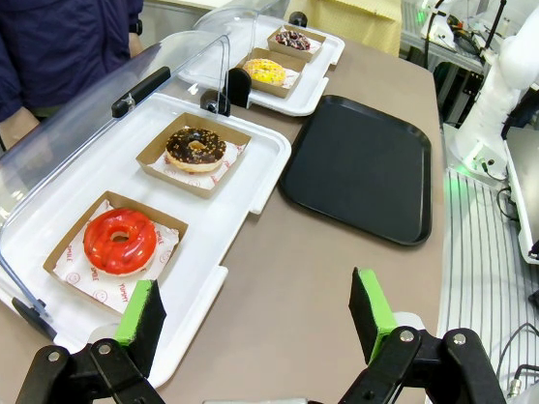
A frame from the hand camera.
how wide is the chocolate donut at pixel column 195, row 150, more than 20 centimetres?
No.

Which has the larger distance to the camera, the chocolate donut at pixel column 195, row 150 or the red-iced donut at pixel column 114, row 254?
The chocolate donut.

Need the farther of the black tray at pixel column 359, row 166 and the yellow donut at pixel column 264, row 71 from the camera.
The yellow donut.

